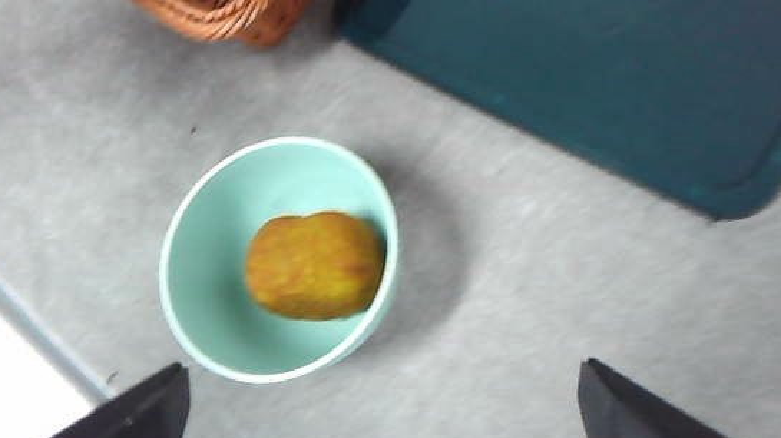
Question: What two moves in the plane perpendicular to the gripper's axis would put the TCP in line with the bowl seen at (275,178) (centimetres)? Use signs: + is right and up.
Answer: (-5.7, -2.7)

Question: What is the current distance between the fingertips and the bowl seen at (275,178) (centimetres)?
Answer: 23.0

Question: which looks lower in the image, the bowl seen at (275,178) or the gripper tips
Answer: the gripper tips

